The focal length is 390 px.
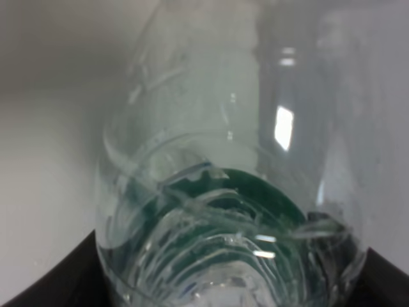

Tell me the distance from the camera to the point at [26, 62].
roughly 8.3 in
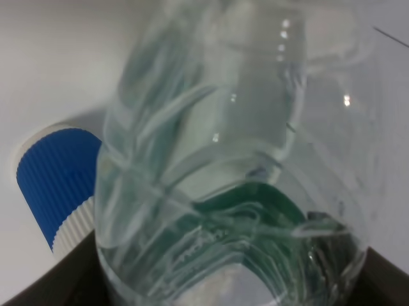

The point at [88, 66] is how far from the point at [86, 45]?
roughly 0.6 in
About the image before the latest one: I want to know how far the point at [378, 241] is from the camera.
roughly 14.0 in
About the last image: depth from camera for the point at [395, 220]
roughly 14.6 in
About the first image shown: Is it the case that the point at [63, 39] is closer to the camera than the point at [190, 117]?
yes
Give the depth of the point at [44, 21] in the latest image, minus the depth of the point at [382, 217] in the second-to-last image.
-6.5 in
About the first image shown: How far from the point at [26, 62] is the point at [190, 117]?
roughly 4.2 in
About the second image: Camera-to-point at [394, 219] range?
roughly 14.5 in
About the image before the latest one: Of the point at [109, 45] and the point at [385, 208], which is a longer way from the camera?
the point at [385, 208]
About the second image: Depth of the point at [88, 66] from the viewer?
roughly 8.7 in
